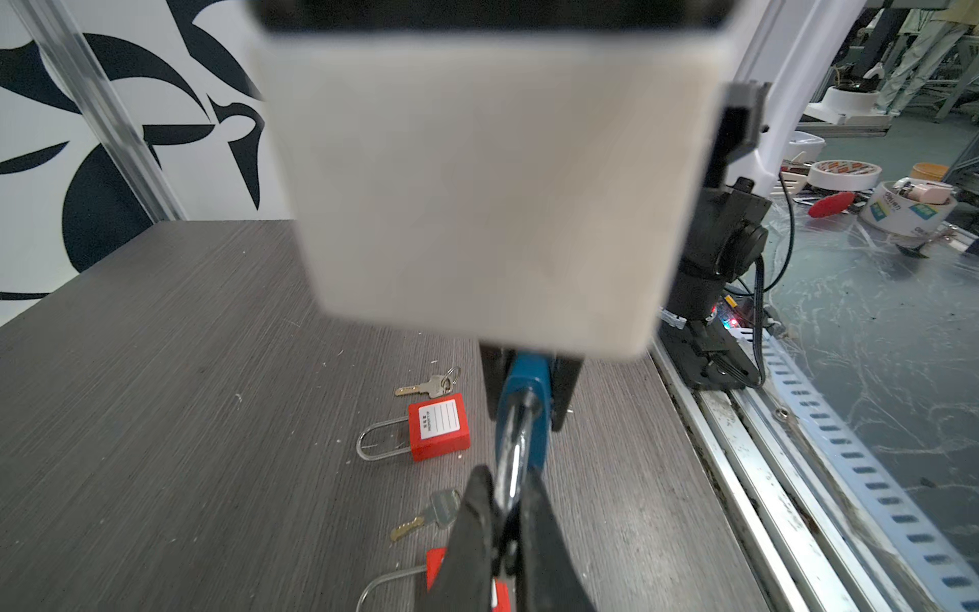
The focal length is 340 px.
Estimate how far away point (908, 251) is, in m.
0.48
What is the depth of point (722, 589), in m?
0.21
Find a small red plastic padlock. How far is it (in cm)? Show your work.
Position in the image: (436, 419)
Opposite edges: (356, 447), (467, 419)
Size in pixels = √((467 - 356)² + (447 - 419)²) = 114 px
Actual size ≈ 9.4 cm
Distance = focal length × actual size / size in pixels = 340 × 9.4 / 114 = 28.0 cm
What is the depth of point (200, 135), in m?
0.55
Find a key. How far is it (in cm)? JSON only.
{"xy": [440, 513], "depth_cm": 24.1}
